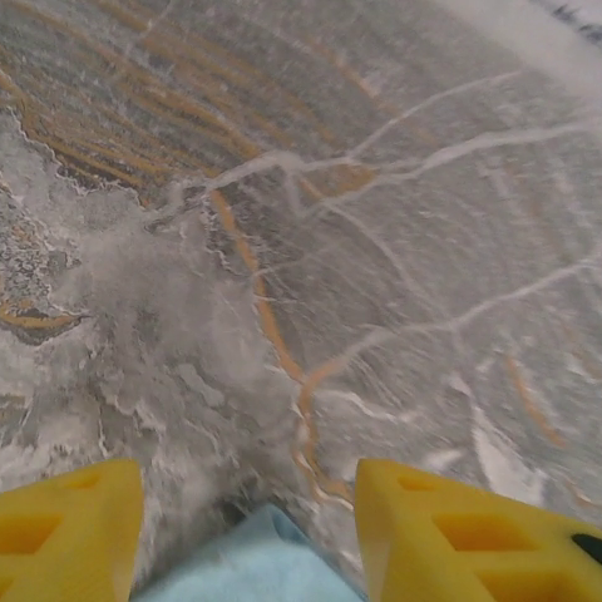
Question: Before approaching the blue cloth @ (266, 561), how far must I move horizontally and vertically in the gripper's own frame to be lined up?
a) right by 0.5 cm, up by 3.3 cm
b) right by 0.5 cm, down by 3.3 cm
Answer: b

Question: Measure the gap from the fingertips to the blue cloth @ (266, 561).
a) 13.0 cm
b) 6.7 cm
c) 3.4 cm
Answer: c

